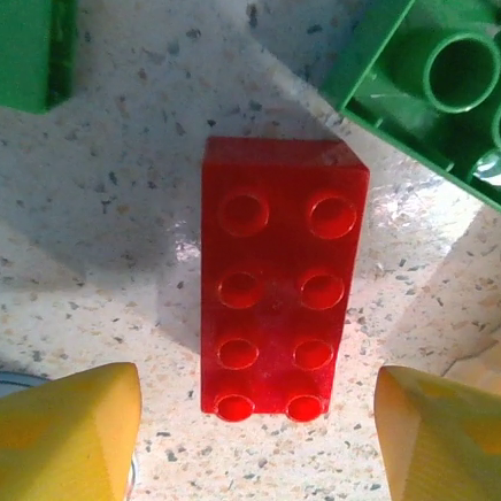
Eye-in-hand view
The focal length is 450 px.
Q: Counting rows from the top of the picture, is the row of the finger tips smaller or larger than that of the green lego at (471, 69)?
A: The row number is larger for the finger tips.
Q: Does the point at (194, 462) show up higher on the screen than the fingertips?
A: No.
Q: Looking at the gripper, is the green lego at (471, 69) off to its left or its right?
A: Right.
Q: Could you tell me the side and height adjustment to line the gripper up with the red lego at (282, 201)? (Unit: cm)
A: 0.4 cm right and 3.9 cm up should do it.
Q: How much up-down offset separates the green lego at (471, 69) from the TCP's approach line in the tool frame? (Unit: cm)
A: Estimate: 6.2 cm up.
